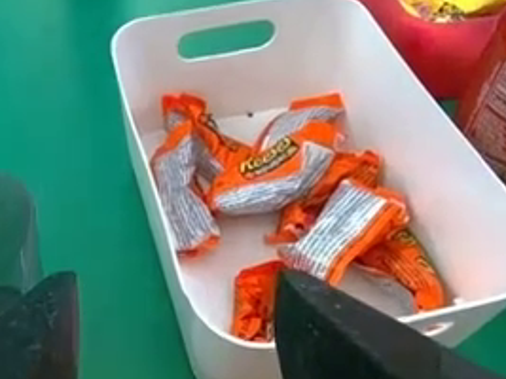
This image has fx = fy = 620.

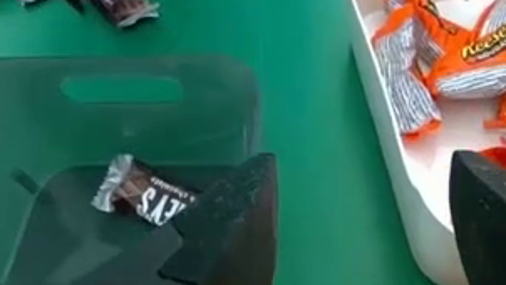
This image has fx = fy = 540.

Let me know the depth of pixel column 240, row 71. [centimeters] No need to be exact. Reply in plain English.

The distance from the camera to pixel column 240, row 71 is 22 cm.

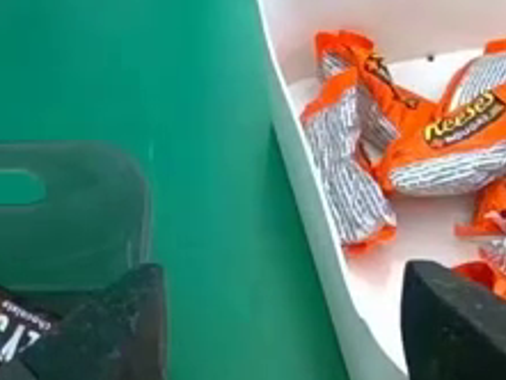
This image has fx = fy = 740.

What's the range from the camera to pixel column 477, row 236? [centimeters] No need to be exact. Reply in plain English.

The distance from the camera to pixel column 477, row 236 is 28 cm.

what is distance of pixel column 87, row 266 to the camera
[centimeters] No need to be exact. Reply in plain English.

In camera coordinates, pixel column 87, row 266 has a depth of 27 cm.

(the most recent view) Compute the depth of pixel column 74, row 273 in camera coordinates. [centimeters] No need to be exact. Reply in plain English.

Along the camera's viewing axis, pixel column 74, row 273 is 28 cm out.

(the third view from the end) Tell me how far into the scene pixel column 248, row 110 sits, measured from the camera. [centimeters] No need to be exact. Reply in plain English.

From where the picture was taken, pixel column 248, row 110 is about 39 cm away.

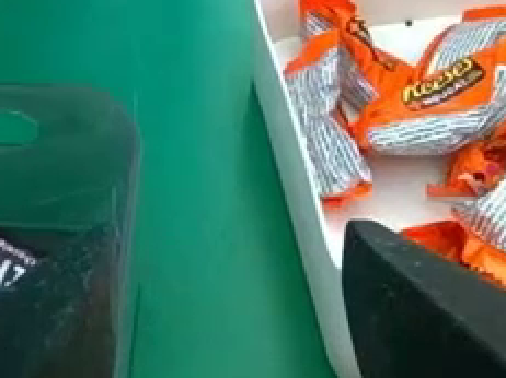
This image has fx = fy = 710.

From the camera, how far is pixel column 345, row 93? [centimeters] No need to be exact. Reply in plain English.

Pixel column 345, row 93 sits 30 cm from the camera.

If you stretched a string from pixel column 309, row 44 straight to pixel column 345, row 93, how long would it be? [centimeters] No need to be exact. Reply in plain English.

In the real scene, pixel column 309, row 44 and pixel column 345, row 93 are separated by 3 cm, point to point.

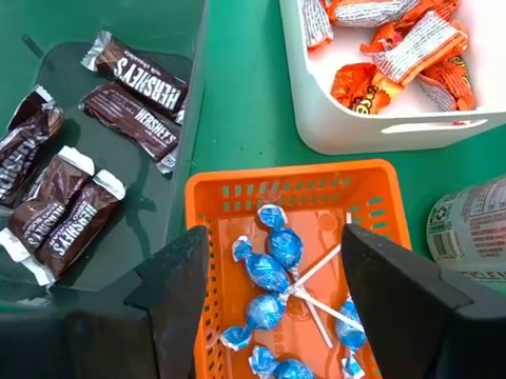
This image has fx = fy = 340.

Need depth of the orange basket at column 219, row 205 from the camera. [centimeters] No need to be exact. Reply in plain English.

The z-distance from the camera to the orange basket at column 219, row 205 is 21 cm.

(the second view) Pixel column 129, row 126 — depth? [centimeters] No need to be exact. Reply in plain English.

Judging by eye, pixel column 129, row 126 is 27 cm from the camera.

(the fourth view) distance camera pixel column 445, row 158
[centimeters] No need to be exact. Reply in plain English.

Pixel column 445, row 158 sits 30 cm from the camera.

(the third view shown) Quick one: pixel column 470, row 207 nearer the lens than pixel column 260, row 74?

yes

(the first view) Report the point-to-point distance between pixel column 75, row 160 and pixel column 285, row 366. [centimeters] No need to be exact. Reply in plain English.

The actual distance between pixel column 75, row 160 and pixel column 285, row 366 is close to 29 cm.

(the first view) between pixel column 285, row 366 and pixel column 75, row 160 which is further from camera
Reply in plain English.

Out of pixel column 285, row 366 and pixel column 75, row 160, the one further from the camera is pixel column 75, row 160.

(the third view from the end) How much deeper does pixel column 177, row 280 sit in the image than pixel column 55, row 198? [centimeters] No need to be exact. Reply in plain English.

Depth-wise, pixel column 177, row 280 exceeds pixel column 55, row 198 by 5 cm.

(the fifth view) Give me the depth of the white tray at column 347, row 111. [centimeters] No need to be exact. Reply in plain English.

In camera coordinates, the white tray at column 347, row 111 has a depth of 17 cm.

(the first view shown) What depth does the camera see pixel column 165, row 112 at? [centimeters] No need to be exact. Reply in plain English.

The distance from the camera to pixel column 165, row 112 is 36 cm.

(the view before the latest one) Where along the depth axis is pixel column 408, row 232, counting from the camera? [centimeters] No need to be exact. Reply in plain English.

The depth of pixel column 408, row 232 is 27 cm.

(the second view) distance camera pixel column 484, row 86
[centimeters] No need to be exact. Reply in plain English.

Looking through the camera, pixel column 484, row 86 is about 26 cm away.

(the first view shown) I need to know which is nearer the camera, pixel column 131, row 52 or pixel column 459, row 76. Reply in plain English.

In the comparison between pixel column 131, row 52 and pixel column 459, row 76, the closer to the camera is pixel column 131, row 52.

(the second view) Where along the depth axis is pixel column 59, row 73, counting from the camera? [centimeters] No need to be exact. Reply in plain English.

Judging by eye, pixel column 59, row 73 is 25 cm from the camera.

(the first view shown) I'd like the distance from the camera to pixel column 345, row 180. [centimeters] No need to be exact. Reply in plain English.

Pixel column 345, row 180 lies at roughly 32 cm from the camera.

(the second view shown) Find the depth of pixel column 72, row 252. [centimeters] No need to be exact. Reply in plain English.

The distance from the camera to pixel column 72, row 252 is 28 cm.

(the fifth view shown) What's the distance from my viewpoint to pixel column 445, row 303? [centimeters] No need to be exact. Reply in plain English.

The distance from the camera to pixel column 445, row 303 is 6 cm.

